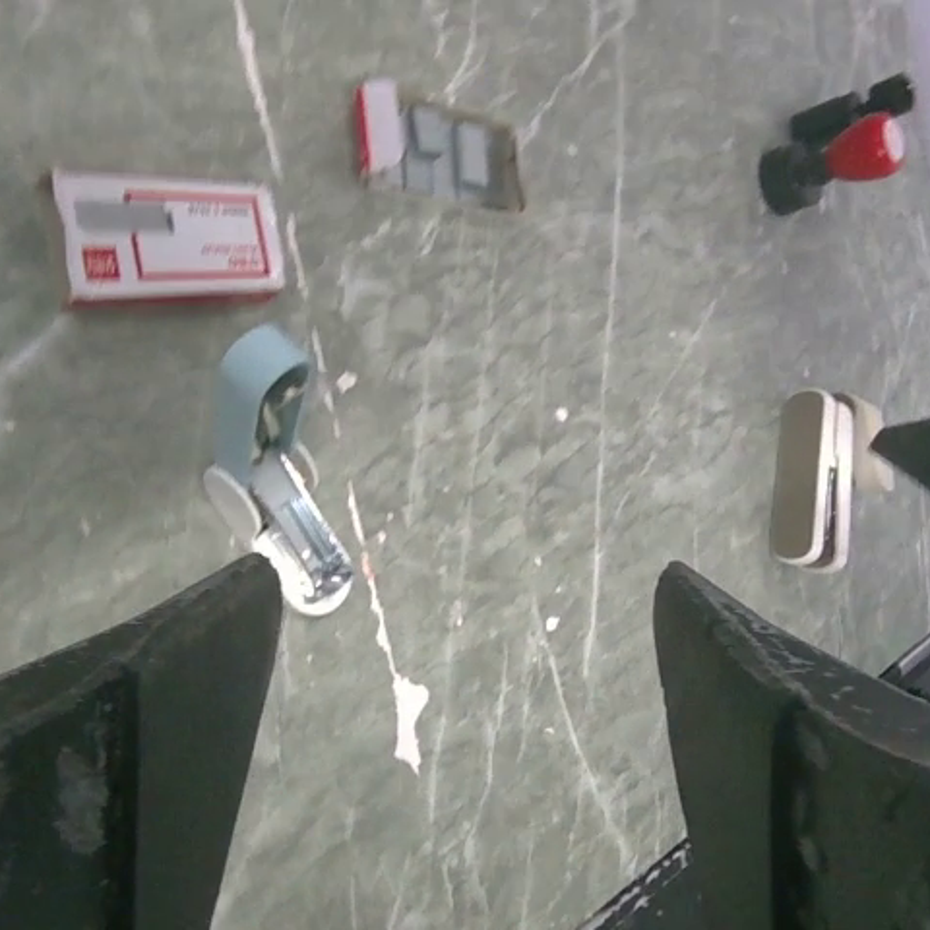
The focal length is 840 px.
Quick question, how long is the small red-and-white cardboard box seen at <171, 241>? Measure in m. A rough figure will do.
From one end to the other, the small red-and-white cardboard box seen at <171, 241> is roughly 0.07 metres.
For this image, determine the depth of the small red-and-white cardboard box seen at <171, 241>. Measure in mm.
Along the camera's viewing axis, the small red-and-white cardboard box seen at <171, 241> is 260 millimetres out.
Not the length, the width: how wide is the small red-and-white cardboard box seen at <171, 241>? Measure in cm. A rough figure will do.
The estimated width of the small red-and-white cardboard box seen at <171, 241> is 4 centimetres.
